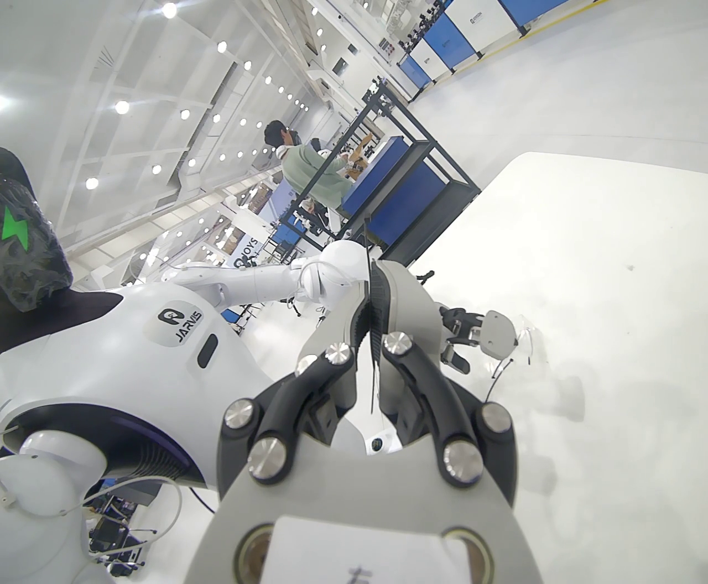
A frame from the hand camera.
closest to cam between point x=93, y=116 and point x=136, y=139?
point x=93, y=116
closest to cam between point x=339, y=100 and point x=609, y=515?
point x=609, y=515
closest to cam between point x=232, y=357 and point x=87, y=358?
point x=87, y=358
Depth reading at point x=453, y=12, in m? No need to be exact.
3.8
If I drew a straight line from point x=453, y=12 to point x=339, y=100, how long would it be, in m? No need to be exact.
2.9
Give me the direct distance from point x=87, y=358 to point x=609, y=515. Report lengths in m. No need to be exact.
0.6
